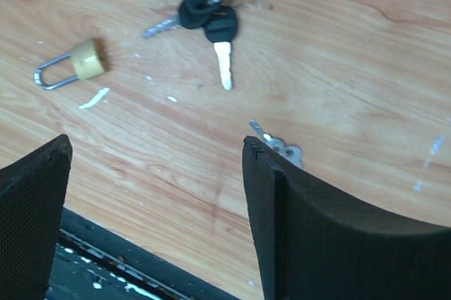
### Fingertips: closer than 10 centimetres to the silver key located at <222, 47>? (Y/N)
N

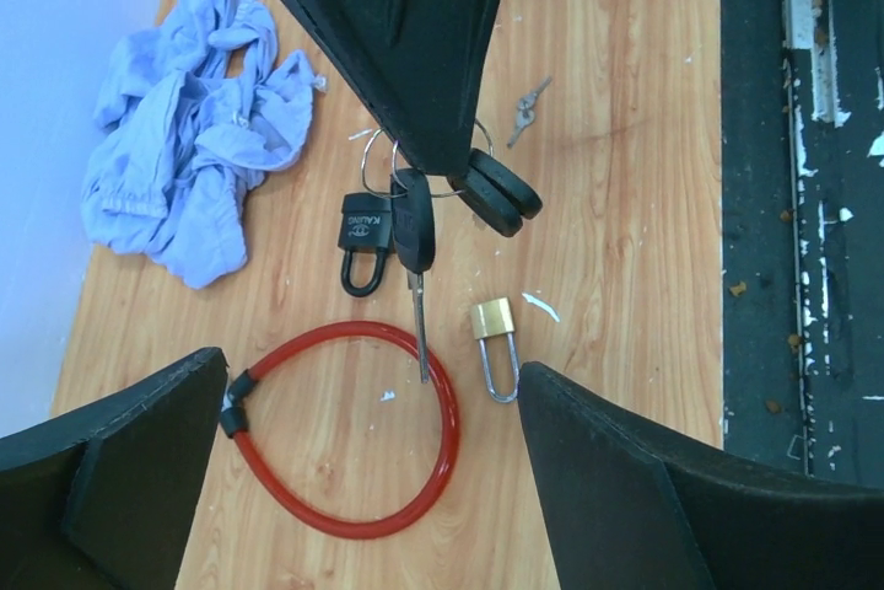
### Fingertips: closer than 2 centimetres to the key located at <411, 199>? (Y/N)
N

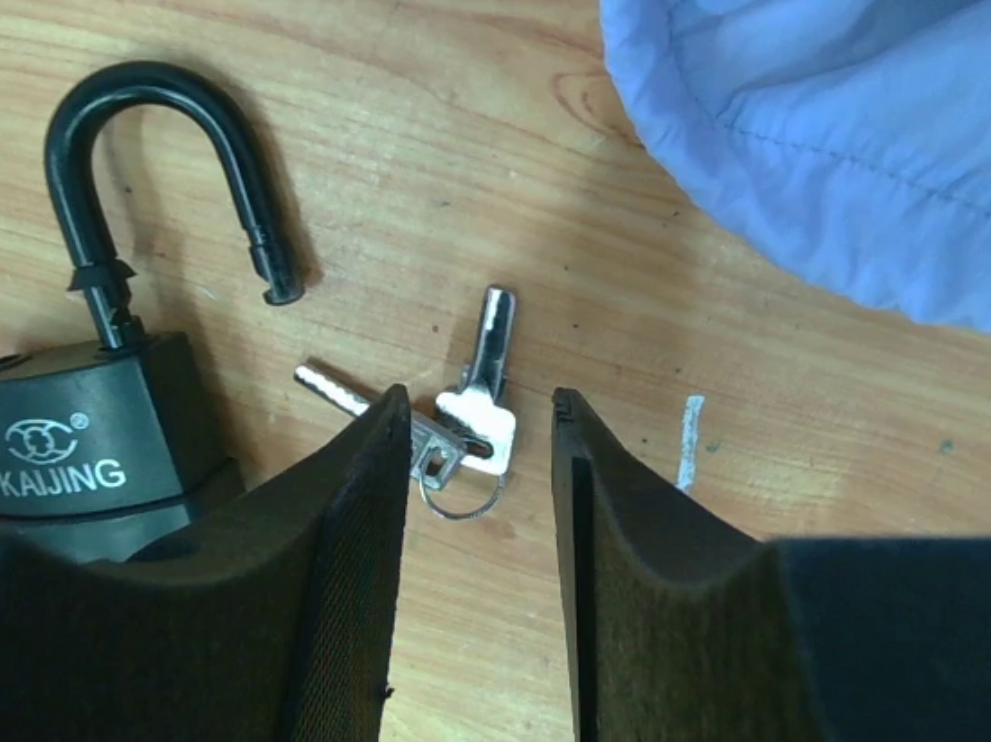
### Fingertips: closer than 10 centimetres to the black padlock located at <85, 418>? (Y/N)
Y

